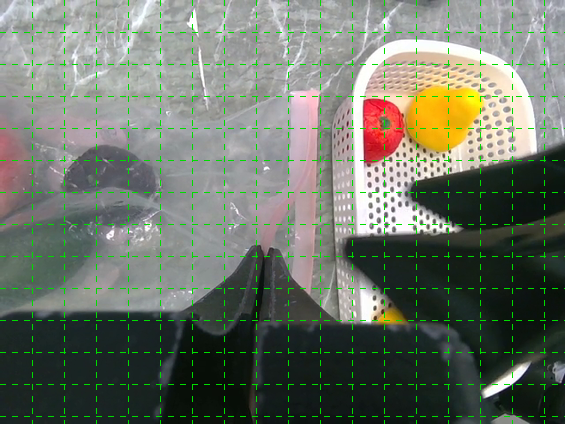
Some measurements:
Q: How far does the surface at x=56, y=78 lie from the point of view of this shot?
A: The depth at the surface at x=56, y=78 is 29.0 centimetres.
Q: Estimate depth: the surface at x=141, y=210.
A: The distance from the camera to the surface at x=141, y=210 is 31.5 centimetres.
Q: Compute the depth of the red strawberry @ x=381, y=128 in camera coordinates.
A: As far as I can tell, the red strawberry @ x=381, y=128 is 33.0 centimetres from the camera.
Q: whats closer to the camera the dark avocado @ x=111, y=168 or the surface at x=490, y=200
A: Of the two, the dark avocado @ x=111, y=168 and the surface at x=490, y=200, the one nearest the camera is the surface at x=490, y=200.
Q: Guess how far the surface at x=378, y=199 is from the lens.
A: Relative to the camera, the surface at x=378, y=199 sits at a depth of 40.7 centimetres.
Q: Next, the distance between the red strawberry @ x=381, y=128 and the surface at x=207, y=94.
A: As the crow flies, the red strawberry @ x=381, y=128 to the surface at x=207, y=94 is 17.3 centimetres.
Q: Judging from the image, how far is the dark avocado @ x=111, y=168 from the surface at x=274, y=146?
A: A string stretched from the dark avocado @ x=111, y=168 to the surface at x=274, y=146 would measure 15.8 centimetres.
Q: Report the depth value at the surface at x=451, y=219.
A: Looking through the camera, the surface at x=451, y=219 is about 21.7 centimetres away.
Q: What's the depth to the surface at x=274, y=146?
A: From the viewpoint of this photo, the surface at x=274, y=146 is 36.3 centimetres away.
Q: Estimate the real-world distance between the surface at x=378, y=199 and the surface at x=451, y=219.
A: From the surface at x=378, y=199 to the surface at x=451, y=219 it is 19.2 centimetres.
